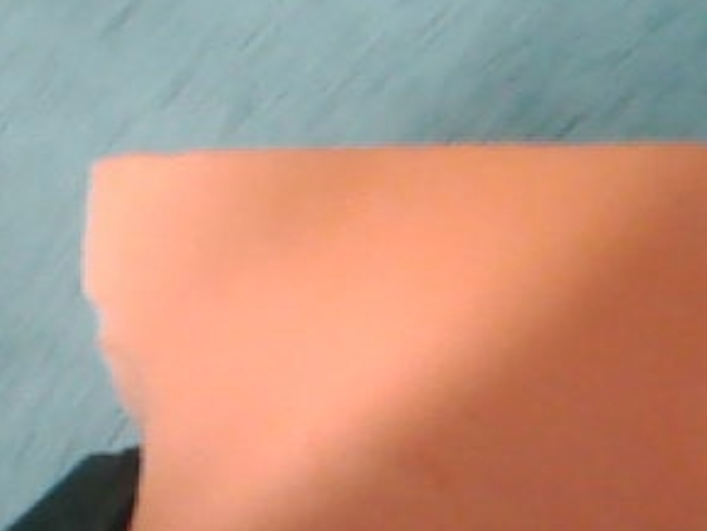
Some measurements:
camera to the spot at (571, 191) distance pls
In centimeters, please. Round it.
9 cm
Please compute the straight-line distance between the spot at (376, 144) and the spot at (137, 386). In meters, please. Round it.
0.16 m
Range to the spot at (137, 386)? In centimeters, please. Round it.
9 cm
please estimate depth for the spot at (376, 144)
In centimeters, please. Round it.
24 cm
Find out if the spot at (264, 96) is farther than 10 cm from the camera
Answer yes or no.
Yes
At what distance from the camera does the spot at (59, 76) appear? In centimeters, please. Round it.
27 cm
